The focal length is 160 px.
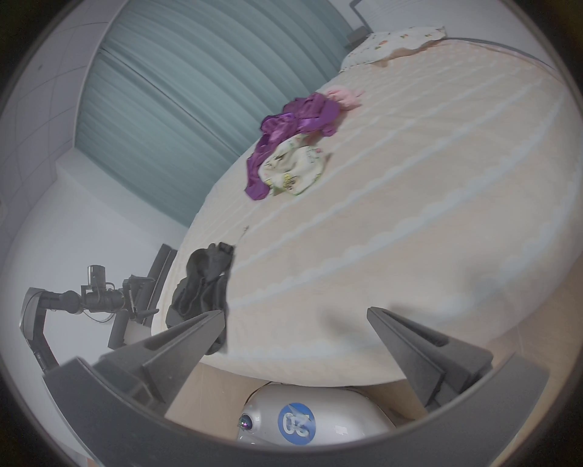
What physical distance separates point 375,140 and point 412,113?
93 millimetres

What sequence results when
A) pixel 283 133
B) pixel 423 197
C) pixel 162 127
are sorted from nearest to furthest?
pixel 423 197 < pixel 283 133 < pixel 162 127

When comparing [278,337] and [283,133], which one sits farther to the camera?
[283,133]

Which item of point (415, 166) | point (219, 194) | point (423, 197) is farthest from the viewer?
point (219, 194)

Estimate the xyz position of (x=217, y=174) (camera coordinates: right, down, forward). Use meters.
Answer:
(-0.895, -0.717, 1.749)

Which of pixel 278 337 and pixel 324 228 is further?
pixel 324 228

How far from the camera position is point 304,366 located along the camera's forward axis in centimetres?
13.0

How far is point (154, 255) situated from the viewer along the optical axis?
5.953 ft

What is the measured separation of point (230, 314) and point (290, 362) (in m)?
0.136

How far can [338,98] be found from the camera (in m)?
0.320

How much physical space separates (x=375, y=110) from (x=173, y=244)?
2764 millimetres

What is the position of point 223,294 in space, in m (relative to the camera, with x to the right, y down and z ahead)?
(-0.127, 0.112, 0.268)

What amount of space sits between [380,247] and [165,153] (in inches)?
89.68

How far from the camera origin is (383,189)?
0.165m

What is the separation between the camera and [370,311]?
3.43 inches

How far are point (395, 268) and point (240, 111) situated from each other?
1.763m

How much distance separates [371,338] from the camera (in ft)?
0.338

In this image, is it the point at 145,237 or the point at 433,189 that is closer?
the point at 433,189

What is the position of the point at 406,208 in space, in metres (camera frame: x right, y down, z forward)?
(0.114, -0.025, 0.134)

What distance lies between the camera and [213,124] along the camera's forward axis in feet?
4.321

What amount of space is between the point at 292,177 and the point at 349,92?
0.946ft

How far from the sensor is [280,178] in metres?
0.301

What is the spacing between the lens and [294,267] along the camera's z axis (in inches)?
7.74
